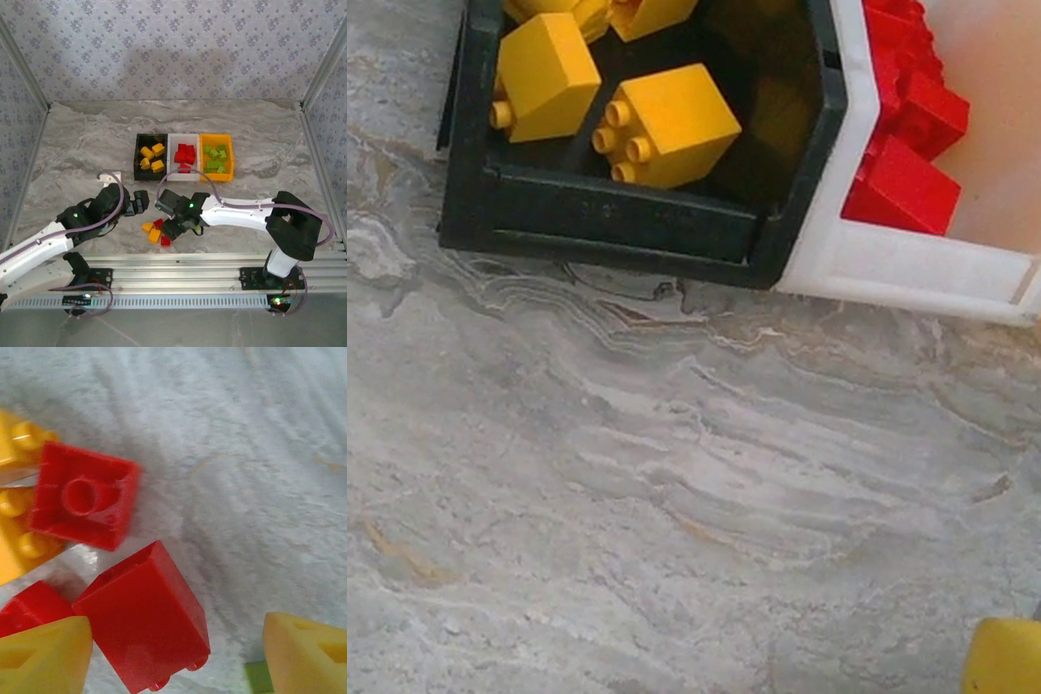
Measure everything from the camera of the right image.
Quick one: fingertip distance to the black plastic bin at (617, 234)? 16.7 cm
